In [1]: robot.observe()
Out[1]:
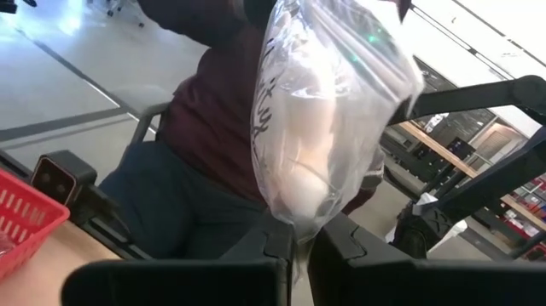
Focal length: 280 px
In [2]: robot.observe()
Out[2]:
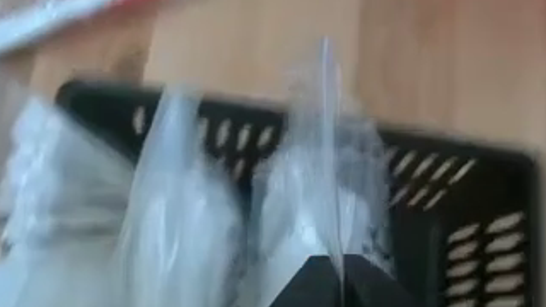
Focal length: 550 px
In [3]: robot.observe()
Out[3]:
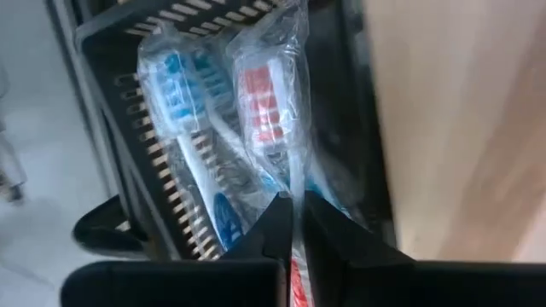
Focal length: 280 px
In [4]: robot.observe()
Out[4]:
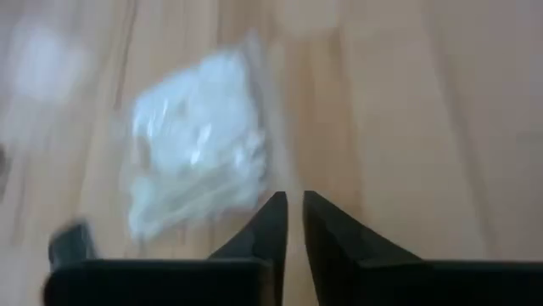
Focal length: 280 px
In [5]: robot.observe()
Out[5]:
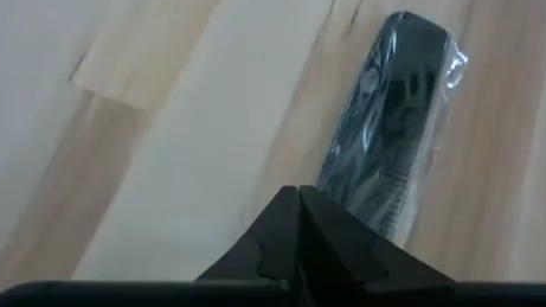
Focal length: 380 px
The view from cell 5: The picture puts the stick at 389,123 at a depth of 13.7 centimetres.
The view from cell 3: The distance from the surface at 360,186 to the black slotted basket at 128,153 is 11.4 centimetres.
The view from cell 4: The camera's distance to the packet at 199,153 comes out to 15.5 centimetres.
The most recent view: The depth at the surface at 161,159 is 13.7 centimetres.
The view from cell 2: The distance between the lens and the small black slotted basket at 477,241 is 19.4 centimetres.
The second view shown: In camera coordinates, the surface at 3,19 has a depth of 23.0 centimetres.
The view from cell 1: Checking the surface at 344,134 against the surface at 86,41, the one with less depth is the surface at 344,134.
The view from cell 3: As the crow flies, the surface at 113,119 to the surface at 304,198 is 9.3 centimetres.
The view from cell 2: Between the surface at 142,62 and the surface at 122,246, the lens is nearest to the surface at 122,246.
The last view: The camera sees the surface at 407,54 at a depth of 14.4 centimetres.
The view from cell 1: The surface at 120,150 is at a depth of 160.5 centimetres.
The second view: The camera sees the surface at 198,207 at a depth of 14.6 centimetres.
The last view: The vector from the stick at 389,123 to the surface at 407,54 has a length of 2.9 centimetres.
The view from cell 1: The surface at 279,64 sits 8.4 centimetres from the camera.
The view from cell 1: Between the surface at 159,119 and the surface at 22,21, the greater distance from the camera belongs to the surface at 22,21.
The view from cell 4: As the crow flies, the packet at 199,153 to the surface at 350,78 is 9.1 centimetres.
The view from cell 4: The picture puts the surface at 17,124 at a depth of 21.9 centimetres.
